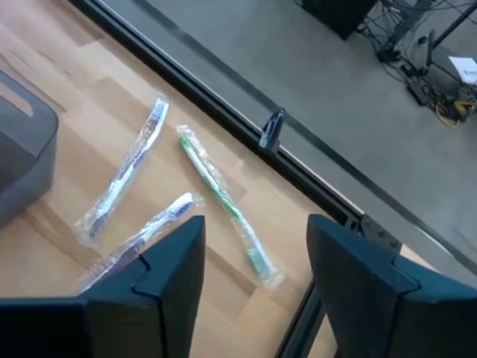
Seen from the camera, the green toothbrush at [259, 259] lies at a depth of 33.7 cm.
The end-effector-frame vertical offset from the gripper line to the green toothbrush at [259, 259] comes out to 14.3 cm down.
